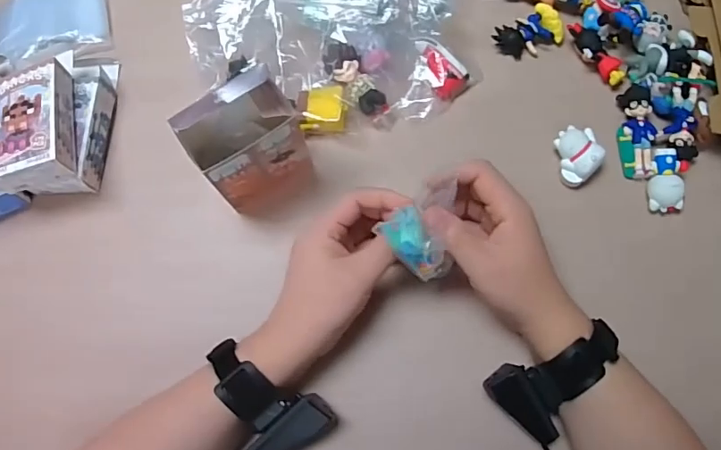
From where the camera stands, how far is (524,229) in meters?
0.384

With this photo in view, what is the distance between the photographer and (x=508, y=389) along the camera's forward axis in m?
0.391

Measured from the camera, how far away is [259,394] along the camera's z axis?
0.382m

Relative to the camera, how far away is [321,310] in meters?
0.380

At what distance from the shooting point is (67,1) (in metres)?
0.547

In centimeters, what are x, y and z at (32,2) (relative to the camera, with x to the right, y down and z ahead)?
(-40.1, -27.0, 54.9)

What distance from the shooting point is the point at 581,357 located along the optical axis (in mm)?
370

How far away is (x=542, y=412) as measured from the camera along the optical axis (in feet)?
1.270

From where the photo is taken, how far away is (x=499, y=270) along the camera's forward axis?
37.1 cm

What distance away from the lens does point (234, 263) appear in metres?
0.466
